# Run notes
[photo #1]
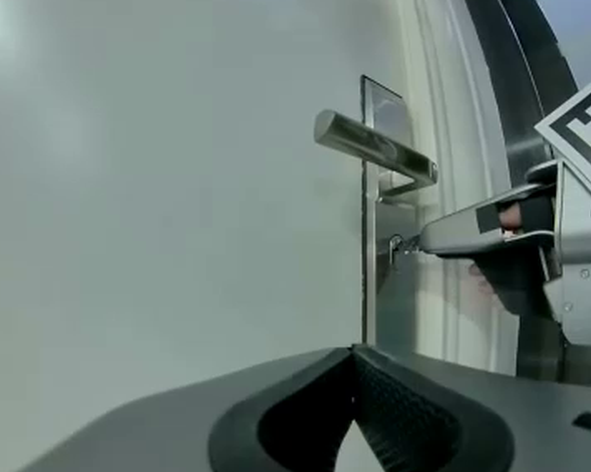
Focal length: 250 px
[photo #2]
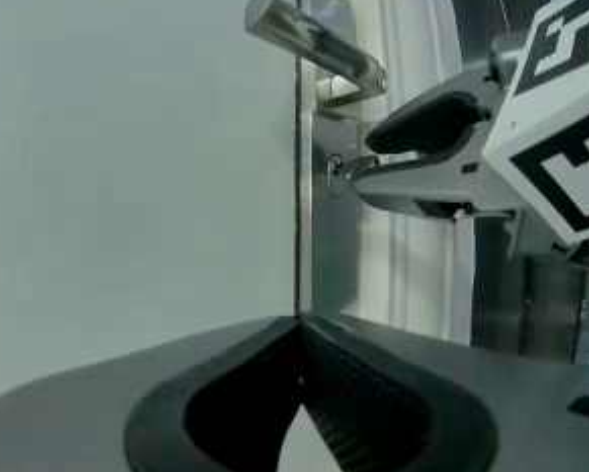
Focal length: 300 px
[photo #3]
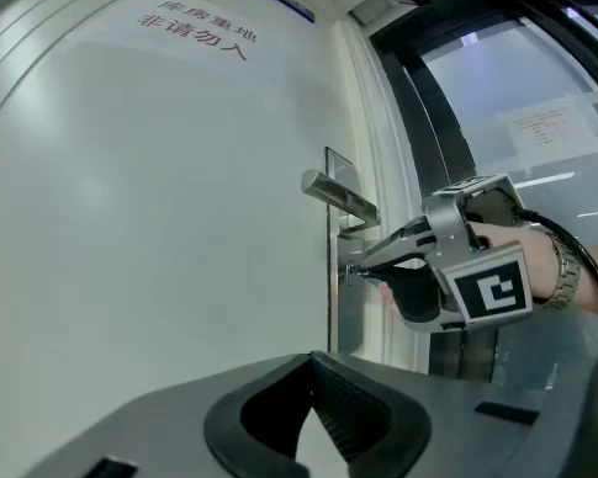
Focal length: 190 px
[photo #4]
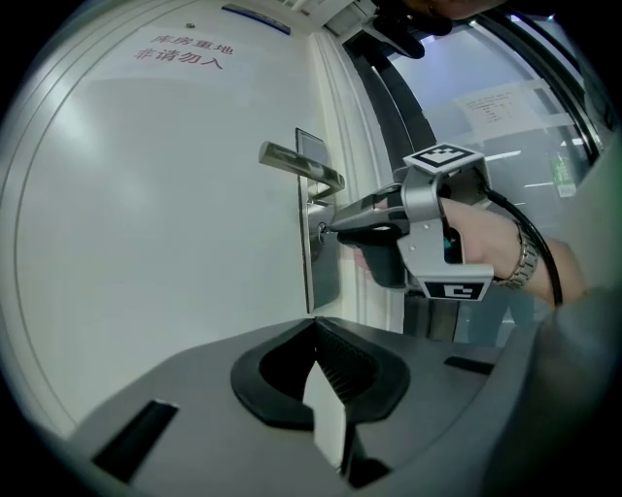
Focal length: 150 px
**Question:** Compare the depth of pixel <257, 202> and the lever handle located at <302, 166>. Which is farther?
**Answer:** It would be pixel <257, 202>.

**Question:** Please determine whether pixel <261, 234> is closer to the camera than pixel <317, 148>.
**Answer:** yes

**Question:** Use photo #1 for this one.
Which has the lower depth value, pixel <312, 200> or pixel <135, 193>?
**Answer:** Pixel <135, 193> is in front.

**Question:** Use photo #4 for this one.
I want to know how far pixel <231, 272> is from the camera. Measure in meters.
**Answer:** Looks like 0.159 metres.

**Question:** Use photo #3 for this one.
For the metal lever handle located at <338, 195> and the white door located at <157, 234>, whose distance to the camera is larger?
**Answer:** The metal lever handle is deeper.

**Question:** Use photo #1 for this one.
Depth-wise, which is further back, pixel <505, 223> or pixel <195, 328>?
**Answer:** Pixel <195, 328> is farther.

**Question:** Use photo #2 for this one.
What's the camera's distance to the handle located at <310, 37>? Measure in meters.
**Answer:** Looks like 0.147 metres.

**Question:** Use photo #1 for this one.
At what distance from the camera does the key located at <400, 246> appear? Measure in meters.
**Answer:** The key located at <400, 246> sits about 0.241 metres away.

